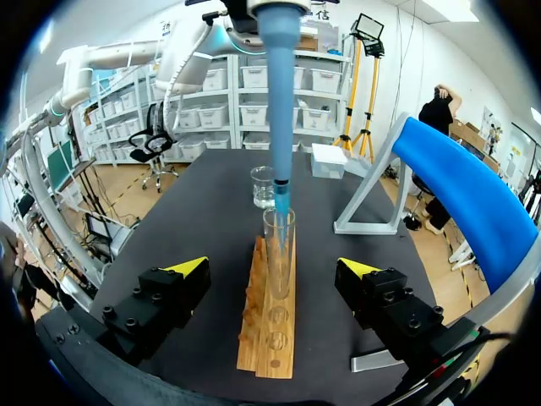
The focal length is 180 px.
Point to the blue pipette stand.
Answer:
(469, 190)

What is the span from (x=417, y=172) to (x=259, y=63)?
2192 mm

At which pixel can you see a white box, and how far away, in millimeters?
[327,159], 519 millimeters

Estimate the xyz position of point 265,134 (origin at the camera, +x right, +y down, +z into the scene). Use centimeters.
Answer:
(-10.0, -76.7, 207.5)

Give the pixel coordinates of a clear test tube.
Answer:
[278,254]

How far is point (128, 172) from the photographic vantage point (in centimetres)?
213.2

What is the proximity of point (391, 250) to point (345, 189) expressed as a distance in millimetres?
239

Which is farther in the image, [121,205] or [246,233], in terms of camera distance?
[121,205]

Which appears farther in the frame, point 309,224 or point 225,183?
point 225,183

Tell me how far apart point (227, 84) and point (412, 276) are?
2076 millimetres

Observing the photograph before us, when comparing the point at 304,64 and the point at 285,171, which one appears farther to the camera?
the point at 304,64

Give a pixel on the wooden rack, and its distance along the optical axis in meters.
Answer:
[269,326], 0.151 meters

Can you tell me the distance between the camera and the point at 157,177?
1.772m

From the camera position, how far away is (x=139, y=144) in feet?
6.324

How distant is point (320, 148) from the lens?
58.0 cm

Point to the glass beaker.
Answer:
[262, 187]

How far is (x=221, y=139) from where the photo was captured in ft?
6.558

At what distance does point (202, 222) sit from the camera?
0.386 meters

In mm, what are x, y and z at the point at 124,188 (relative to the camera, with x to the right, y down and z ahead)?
(-2023, -122, 1787)

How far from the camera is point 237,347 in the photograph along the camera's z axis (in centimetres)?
18.4

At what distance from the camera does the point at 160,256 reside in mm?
298

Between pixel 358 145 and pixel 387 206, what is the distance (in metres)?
1.966
